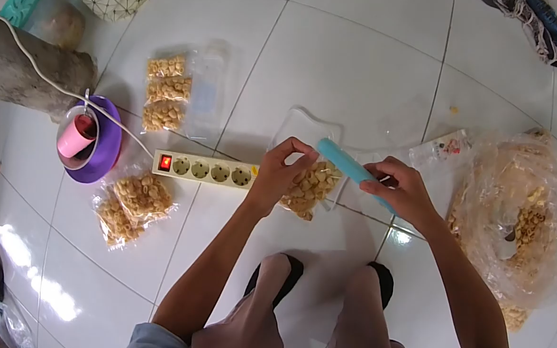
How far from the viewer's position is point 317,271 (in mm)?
568

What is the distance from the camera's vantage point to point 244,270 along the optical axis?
0.545m

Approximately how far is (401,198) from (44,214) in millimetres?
907

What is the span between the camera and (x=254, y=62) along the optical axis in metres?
0.612

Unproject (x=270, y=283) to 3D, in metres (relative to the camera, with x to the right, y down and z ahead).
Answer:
(-0.011, 0.154, 0.388)

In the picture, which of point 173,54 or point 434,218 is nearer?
point 434,218

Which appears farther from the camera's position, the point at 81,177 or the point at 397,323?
the point at 81,177

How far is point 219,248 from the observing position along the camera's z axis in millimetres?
343

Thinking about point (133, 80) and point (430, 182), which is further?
point (133, 80)

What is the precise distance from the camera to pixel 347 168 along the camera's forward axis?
384 mm

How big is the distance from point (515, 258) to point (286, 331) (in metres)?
0.574

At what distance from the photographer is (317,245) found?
57.2 centimetres

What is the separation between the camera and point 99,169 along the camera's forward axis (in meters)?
0.604

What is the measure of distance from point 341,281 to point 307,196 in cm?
26.6

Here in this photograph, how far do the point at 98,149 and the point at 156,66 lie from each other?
0.805 ft

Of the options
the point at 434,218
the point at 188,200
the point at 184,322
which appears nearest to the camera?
the point at 184,322

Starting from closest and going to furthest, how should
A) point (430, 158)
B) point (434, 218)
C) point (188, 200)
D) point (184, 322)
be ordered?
point (184, 322) → point (434, 218) → point (430, 158) → point (188, 200)

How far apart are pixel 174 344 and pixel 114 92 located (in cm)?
62.0

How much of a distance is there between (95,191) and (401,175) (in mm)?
649

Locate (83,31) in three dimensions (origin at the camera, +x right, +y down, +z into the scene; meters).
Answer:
(-0.583, -0.424, 0.647)

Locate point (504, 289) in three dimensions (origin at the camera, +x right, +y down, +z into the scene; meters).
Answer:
(0.453, 0.234, 0.414)

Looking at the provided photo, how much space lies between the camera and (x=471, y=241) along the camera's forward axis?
1.540 ft

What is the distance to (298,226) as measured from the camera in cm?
57.3
